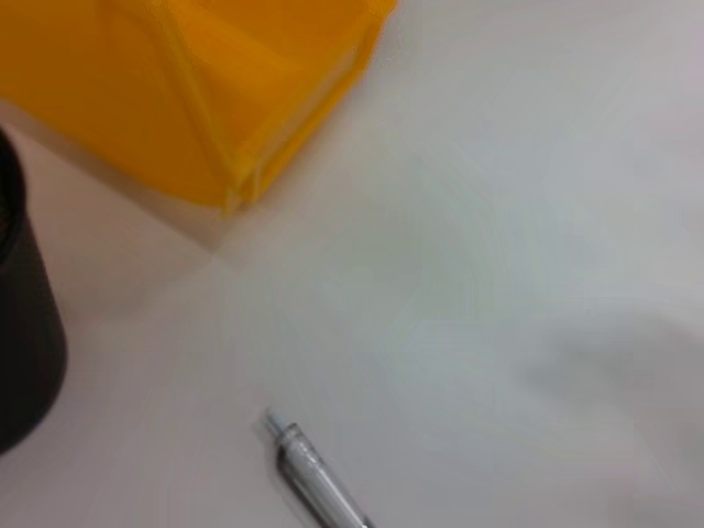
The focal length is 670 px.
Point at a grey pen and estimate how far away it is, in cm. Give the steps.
Pixel: (301, 466)
Opposite edges: (293, 489), (324, 465)
Size in the image = √((324 − 293)² + (489 − 465)²) = 39 px
Real size ≈ 1.5 cm
Distance = focal length × real size / size in the image = 670 × 1.5 / 39 = 25.8 cm
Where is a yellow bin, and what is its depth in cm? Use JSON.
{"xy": [199, 96], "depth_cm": 22.0}
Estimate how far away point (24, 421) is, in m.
0.239
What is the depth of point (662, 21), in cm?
45.7
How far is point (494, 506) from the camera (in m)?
0.267
